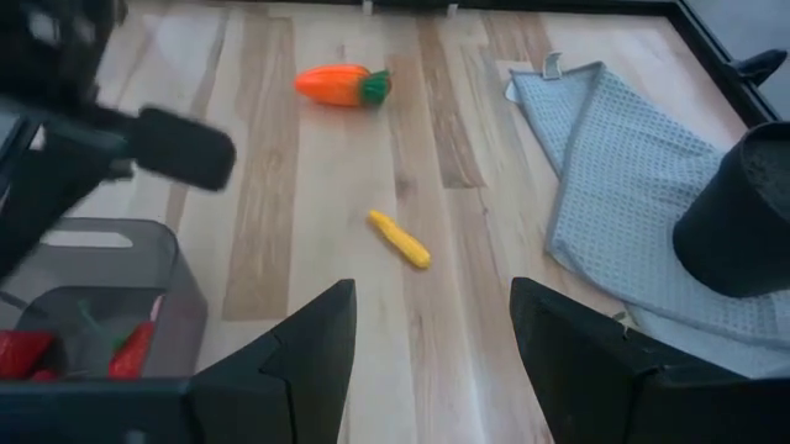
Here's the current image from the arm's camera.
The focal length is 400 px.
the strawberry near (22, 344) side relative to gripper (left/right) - left
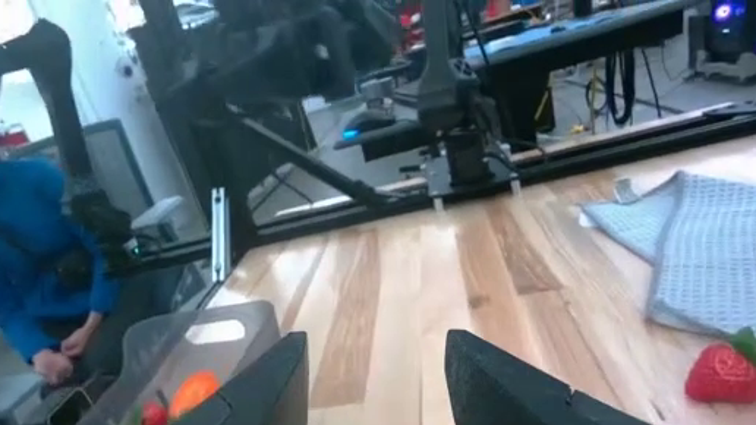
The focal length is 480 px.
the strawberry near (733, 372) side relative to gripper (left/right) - right
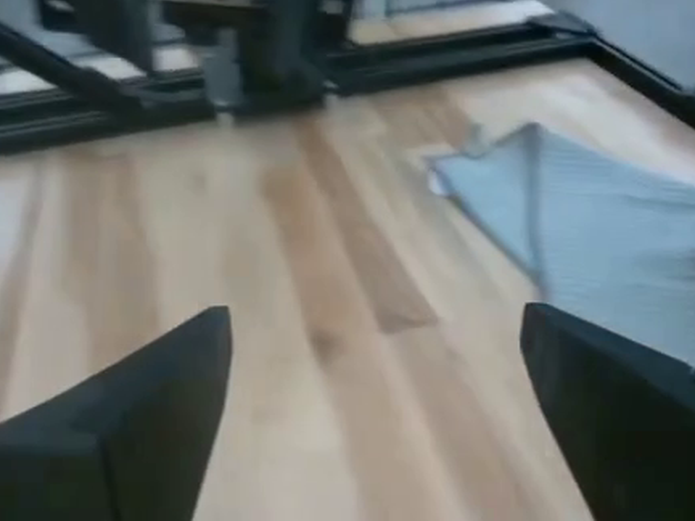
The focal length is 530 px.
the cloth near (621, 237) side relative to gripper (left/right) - right
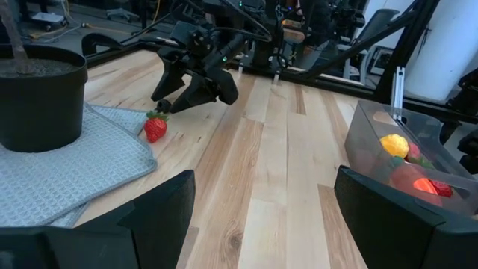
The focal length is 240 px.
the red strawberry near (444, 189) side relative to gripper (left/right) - right
